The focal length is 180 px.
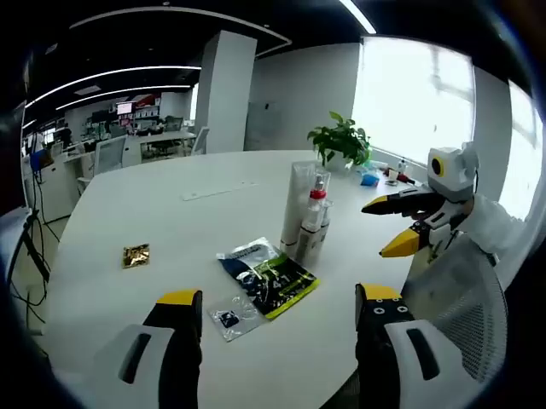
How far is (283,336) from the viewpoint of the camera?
198 mm

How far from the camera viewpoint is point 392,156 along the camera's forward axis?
1.946 meters

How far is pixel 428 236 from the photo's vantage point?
0.490 feet

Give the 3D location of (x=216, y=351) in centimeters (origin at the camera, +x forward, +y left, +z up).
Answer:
(16.2, 7.6, -18.7)

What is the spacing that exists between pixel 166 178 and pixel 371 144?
245.7 centimetres

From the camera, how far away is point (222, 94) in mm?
2404

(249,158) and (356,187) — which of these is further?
(249,158)

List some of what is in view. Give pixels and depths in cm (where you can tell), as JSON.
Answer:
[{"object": "potted plant", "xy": [341, 141], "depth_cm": 93.5}, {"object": "small clear packet", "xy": [226, 317]}, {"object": "gold wrapper", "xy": [136, 254], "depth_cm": 27.2}]

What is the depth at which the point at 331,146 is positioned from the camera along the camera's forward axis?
38.69 inches

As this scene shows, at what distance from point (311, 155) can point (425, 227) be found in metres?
1.336

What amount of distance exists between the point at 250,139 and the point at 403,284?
12.939 ft

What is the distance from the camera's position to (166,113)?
4.637 meters

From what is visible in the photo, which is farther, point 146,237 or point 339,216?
point 339,216

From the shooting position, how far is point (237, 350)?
0.170 m

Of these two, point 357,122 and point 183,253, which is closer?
point 183,253

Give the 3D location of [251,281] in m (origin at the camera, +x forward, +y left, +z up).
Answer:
(0.277, 0.042, -0.128)

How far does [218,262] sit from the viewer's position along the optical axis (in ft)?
1.024

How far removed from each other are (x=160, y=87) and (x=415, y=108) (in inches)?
262.98
